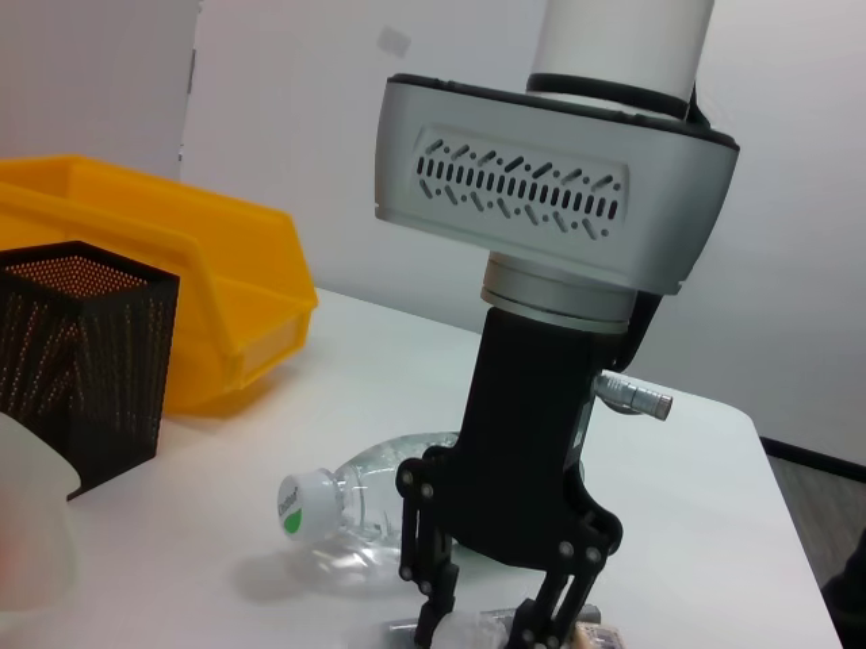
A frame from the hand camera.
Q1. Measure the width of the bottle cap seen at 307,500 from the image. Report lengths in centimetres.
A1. Maybe 3.1 centimetres.

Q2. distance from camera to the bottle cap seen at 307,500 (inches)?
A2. 15.2 inches.

